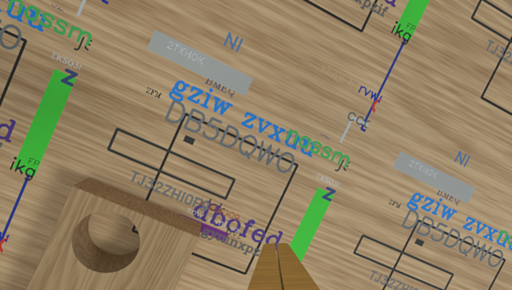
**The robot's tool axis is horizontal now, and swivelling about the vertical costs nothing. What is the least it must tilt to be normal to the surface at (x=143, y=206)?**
0 deg.

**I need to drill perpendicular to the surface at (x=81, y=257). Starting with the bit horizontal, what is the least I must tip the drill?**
0 deg.

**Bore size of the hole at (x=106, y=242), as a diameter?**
0.053 m.

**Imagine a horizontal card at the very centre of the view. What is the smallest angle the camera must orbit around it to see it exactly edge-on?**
80 deg.

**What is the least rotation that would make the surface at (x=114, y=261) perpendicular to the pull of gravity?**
90 deg.

